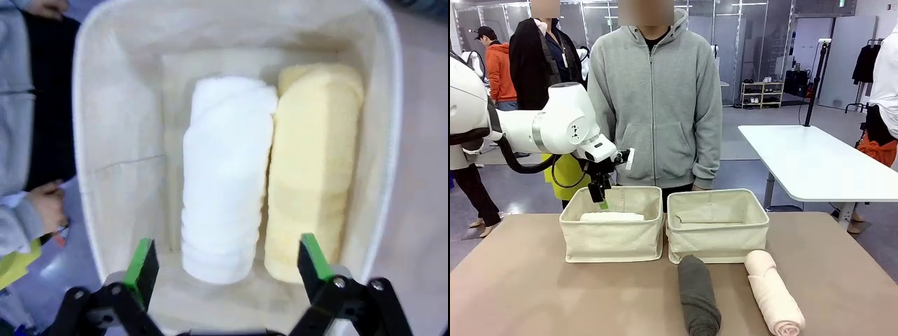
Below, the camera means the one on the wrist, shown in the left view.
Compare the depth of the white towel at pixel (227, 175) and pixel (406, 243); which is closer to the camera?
the white towel at pixel (227, 175)

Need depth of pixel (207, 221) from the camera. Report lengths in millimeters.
It's roughly 230 mm from the lens.

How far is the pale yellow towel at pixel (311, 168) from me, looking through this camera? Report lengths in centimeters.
Its depth is about 20.0 cm.

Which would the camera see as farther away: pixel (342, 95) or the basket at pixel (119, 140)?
The basket at pixel (119, 140) is more distant.

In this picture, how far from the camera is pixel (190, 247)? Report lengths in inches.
About 9.6 in from the camera.

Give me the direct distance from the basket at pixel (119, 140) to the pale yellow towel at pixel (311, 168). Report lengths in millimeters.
My estimate is 172 mm.

